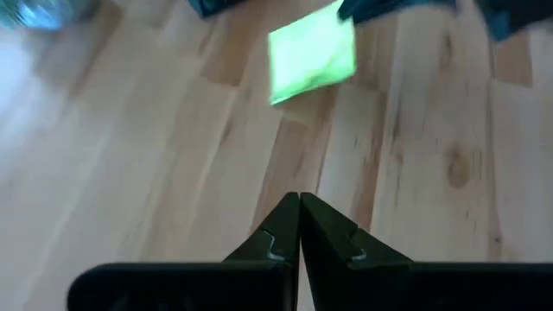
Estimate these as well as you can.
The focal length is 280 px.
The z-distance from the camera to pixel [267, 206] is 8.6 inches.
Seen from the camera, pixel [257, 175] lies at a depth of 8.9 inches.
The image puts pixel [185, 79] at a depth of 10.0 inches.
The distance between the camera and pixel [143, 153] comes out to 9.0 inches.
